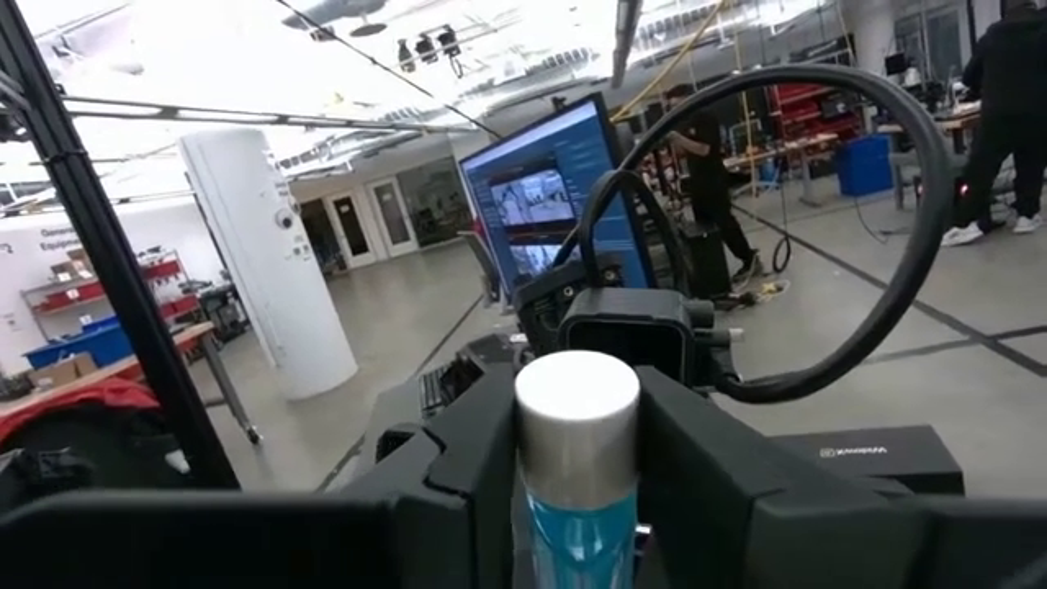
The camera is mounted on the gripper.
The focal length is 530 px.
Query: How wide should I open the fingers to get around the white cap? Roughly is fine.
Result: around 0.02 m
Query: How far is the white cap from where the picture was taken? Roughly is fine.
Result: around 0.09 m
Query: Measure the white cap for me, longest side. Roughly is fine.
Result: around 0.03 m
